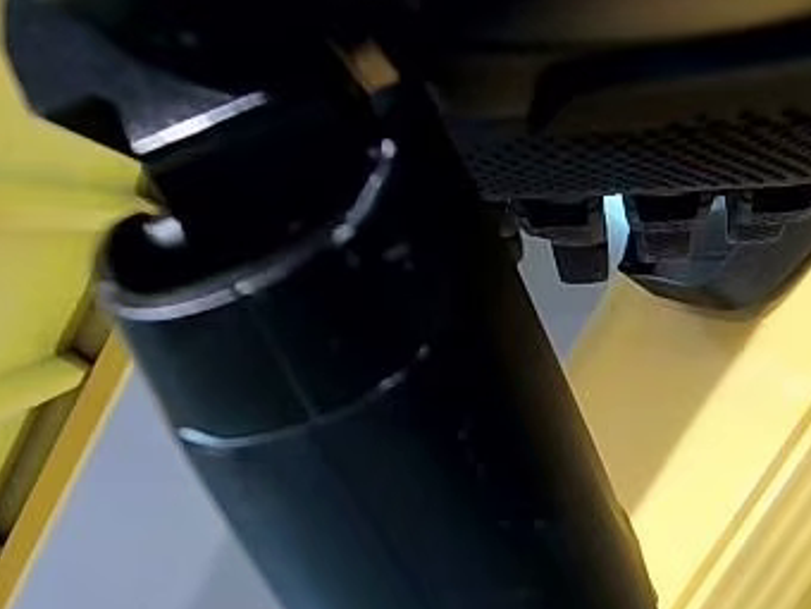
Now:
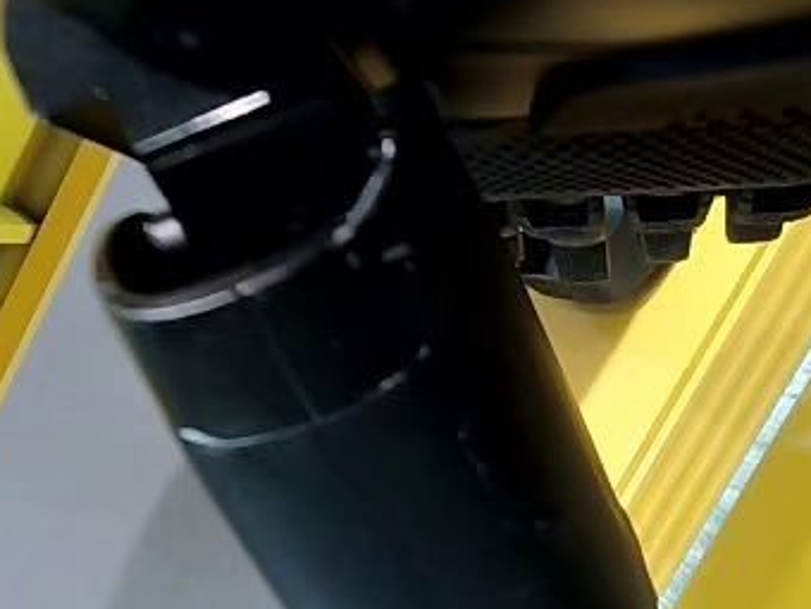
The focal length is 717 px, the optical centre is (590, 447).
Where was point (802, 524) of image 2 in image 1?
out of view
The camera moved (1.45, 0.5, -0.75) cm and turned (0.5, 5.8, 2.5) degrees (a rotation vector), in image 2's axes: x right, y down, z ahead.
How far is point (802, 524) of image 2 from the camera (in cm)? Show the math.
Same point in image 1: out of view, so can't triangulate
Depth ≈ 60.6 cm
